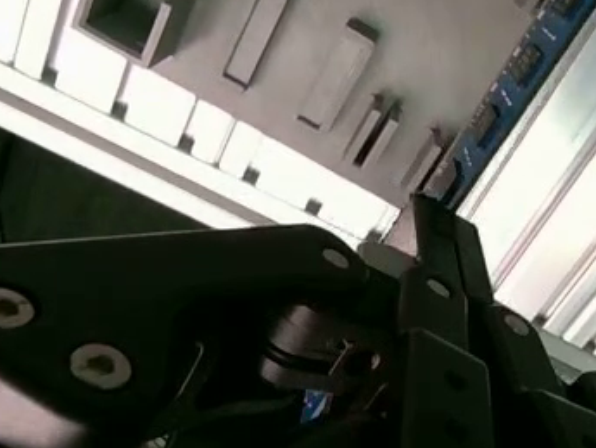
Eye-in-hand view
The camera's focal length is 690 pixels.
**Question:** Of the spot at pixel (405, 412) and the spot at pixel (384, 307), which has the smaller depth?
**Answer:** Going with the spot at pixel (405, 412).

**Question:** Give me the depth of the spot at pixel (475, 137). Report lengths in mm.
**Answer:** 167 mm or so.

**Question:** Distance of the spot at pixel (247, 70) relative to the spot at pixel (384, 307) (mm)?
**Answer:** They're about 265 mm apart.

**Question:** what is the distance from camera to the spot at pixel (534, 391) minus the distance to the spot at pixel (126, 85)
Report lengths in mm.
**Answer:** Approximately -295 mm.

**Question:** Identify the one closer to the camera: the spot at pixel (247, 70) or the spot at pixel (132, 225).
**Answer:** The spot at pixel (247, 70) is in front.

